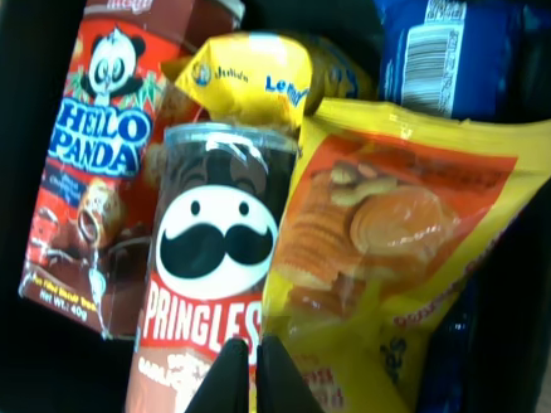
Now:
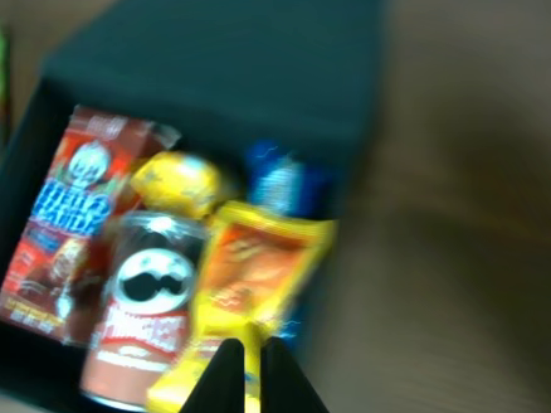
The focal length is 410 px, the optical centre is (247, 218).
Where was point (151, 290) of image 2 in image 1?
[209, 257]
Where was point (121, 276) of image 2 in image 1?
[162, 235]
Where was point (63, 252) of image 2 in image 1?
[87, 203]
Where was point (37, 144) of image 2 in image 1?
[38, 46]
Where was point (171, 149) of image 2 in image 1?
[240, 27]
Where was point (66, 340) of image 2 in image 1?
[105, 334]
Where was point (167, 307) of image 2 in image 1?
[237, 288]
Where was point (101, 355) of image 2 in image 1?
[142, 366]
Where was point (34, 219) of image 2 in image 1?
[52, 158]
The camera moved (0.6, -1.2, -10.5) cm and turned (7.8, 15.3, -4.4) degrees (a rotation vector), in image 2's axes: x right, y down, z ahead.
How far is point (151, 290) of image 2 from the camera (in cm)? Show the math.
Match in image 1: (209, 257)
Lens distortion: small
Corrected for the turn = (209, 257) rotated by (-7.8, -15.3, 4.4) degrees = (85, 311)
Parallax in x = 85 − 151 = -66 px
Pixels from centre = 85 − 247 = -162 px
Depth = (focal length × move right − pixels from centre × move ahead) ÷ parallax = (410 × 0.6 − (-162) × (-10.5)) ÷ (-66) = (246 − 1701) ÷ (-66) = -1455 ÷ (-66) = 22.0 cm
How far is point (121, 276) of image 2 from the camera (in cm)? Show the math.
Match in image 1: (162, 235)
Lens distortion: small
Corrected for the turn = (162, 235) rotated by (-7.8, -15.3, 4.4) degrees = (32, 285)
Parallax in x = 32 − 121 = -89 px
Pixels from centre = 32 − 247 = -215 px
Depth = (focal length × move right − pixels from centre × move ahead) ÷ parallax = (410 × 0.6 − (-215) × (-10.5)) ÷ (-89) = (246 − 2257.5) ÷ (-89) = -2011.5 ÷ (-89) = 22.6 cm
